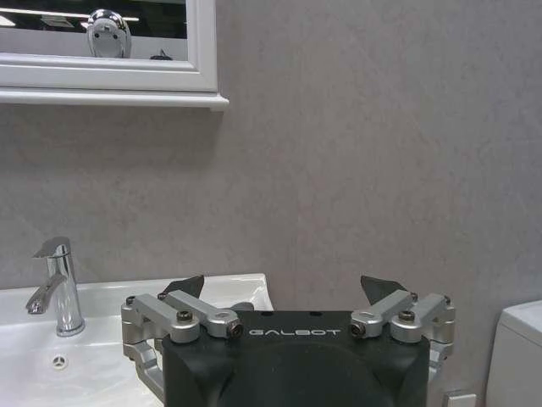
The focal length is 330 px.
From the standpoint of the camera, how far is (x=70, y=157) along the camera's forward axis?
656 mm

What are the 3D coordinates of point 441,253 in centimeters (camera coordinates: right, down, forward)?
(45.8, 12.6, 86.2)

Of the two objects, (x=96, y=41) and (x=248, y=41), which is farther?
(x=248, y=41)

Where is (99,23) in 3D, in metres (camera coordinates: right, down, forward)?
(-0.282, -0.308, 0.550)

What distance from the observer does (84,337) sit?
64.0 centimetres

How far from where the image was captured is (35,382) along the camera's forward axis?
593 mm

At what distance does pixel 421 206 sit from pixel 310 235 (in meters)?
0.29

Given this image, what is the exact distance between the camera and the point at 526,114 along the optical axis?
2.704ft

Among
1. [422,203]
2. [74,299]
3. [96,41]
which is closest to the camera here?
[96,41]

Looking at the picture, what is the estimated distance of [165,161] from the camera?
691 millimetres

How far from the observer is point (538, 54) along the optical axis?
797 mm

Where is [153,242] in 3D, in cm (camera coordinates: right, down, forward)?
(-24.8, 8.1, 72.1)

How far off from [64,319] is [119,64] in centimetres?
48.9

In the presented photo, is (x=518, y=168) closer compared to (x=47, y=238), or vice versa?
(x=47, y=238)

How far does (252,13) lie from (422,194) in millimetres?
570

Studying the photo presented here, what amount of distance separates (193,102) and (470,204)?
2.399 feet

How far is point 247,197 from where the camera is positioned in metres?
0.74

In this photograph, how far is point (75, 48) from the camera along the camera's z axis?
0.56m

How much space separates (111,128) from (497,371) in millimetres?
1189

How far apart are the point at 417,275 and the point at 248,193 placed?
50.1 centimetres

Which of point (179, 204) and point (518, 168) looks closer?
point (179, 204)

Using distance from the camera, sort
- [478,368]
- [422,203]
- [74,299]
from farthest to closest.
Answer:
[478,368] > [422,203] > [74,299]

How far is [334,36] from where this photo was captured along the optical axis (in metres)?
0.70
